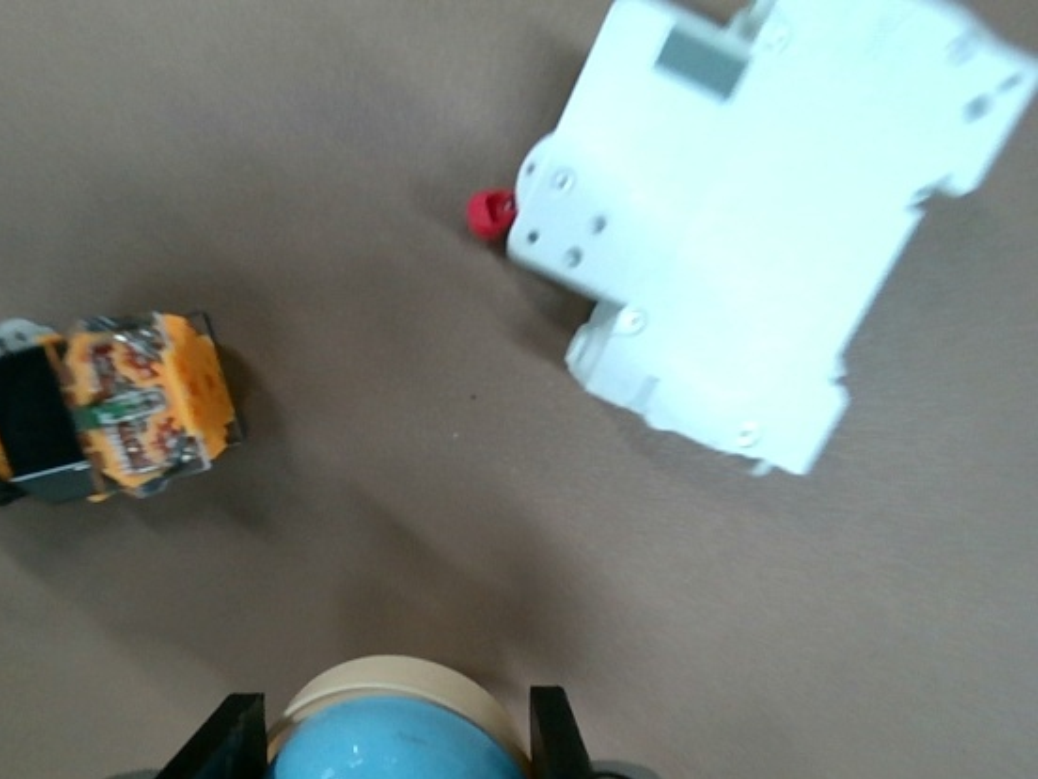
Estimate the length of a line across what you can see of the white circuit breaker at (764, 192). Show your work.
Actual span: about 6.0 cm
Endpoints: (576, 85), (892, 266)
Span in the image = sqrt((892 - 576)^2 + (266 - 85)^2) = 364 px
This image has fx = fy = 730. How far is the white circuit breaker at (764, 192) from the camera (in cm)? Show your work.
Depth = focal length * actual span / span in the image = 730 * 6.0 / 364 = 12.0 cm
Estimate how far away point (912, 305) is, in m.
0.15
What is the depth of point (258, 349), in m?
0.17
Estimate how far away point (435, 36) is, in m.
0.15
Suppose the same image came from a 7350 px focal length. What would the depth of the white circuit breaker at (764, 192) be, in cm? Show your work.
Depth = focal length * actual span / span in the image = 7350 * 6.0 / 364 = 121.2 cm
